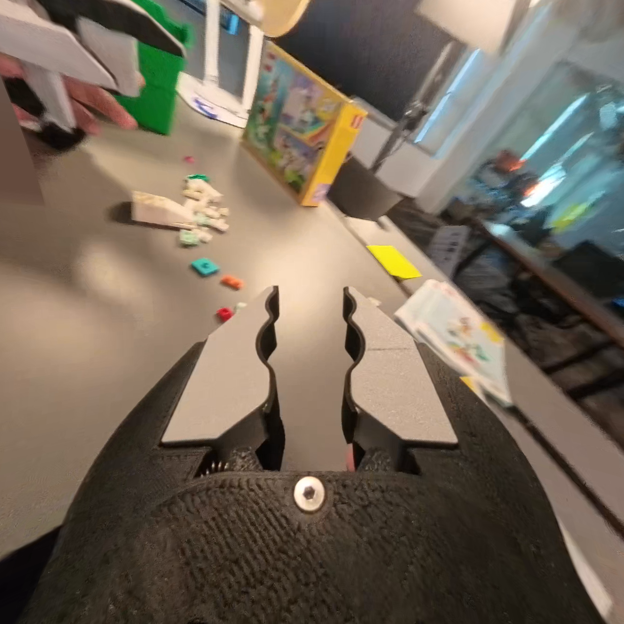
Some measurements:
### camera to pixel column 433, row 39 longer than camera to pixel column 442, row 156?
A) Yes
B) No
B) No

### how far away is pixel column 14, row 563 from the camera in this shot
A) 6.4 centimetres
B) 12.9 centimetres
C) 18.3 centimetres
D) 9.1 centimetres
D) 9.1 centimetres

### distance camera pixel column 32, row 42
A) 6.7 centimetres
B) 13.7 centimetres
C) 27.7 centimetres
B) 13.7 centimetres

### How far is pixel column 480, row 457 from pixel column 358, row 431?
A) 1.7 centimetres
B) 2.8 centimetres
B) 2.8 centimetres

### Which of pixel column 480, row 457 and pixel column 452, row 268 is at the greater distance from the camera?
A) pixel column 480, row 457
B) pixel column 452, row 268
B) pixel column 452, row 268

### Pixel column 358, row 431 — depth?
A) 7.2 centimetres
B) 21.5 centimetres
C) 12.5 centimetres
A) 7.2 centimetres

